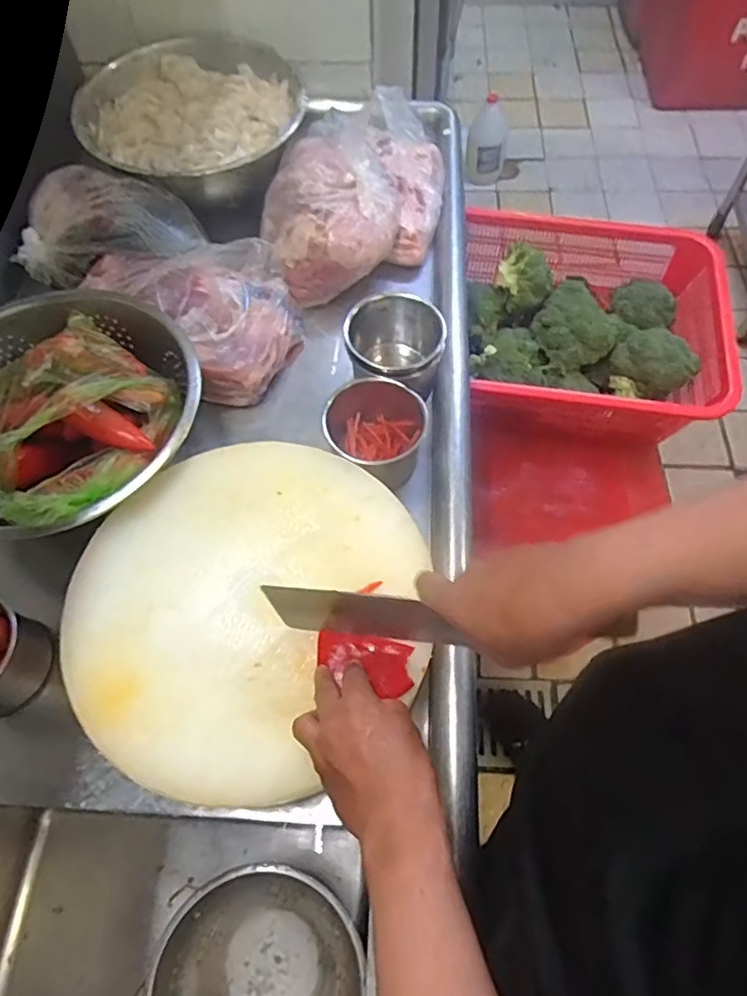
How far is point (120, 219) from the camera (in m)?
0.786
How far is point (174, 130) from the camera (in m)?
0.869
